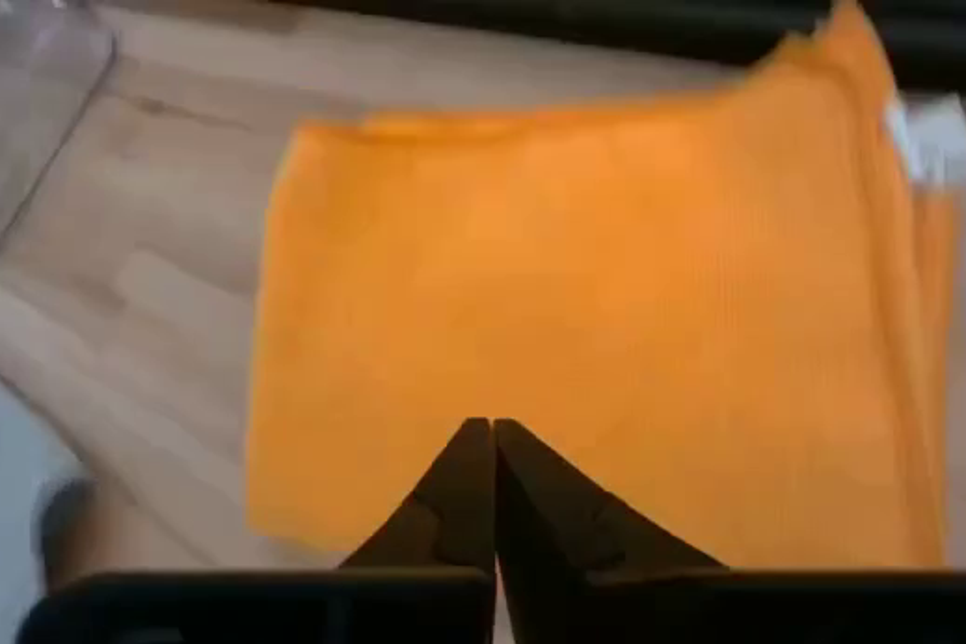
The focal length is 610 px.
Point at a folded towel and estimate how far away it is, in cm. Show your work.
Location: (596, 317)
Opposite edges: (264, 262), (952, 290)
Size in the image = √((952 − 264)² + (290 − 262)²) = 689 px
True size ≈ 20.4 cm
Distance from the camera = focal length × true size ÷ size in the image = 610 × 20.4 ÷ 689 = 18.1 cm
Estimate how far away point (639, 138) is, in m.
0.180
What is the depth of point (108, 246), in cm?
28.8
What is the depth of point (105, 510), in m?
0.243
